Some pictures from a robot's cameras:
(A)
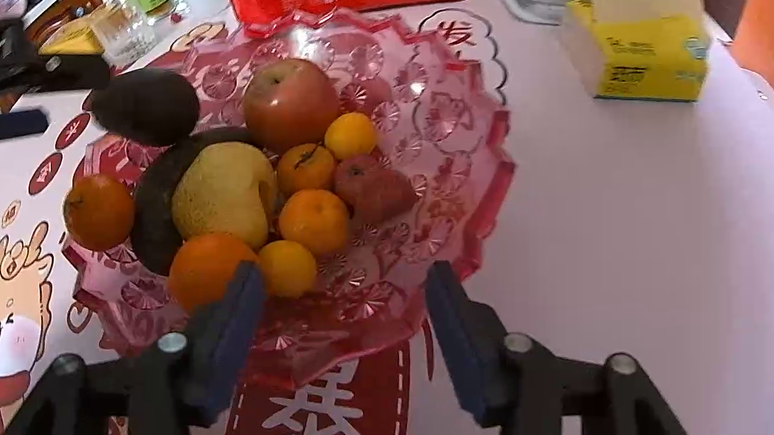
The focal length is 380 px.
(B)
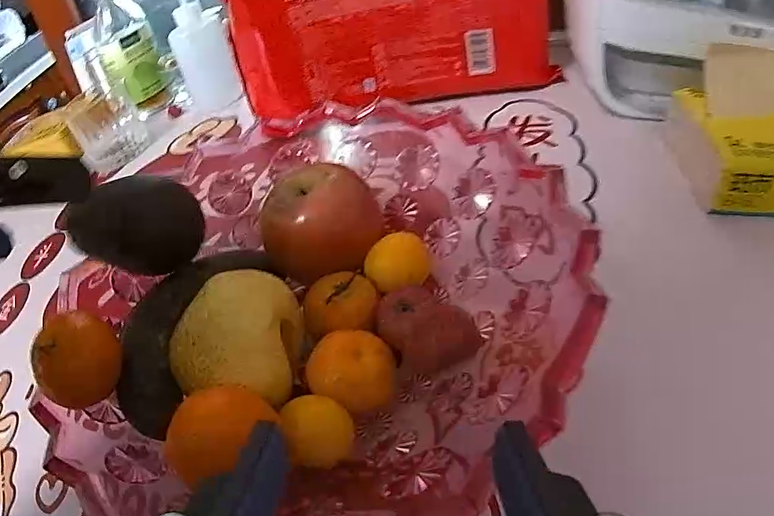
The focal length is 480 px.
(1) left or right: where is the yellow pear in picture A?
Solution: Left
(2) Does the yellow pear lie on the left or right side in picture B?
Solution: Left
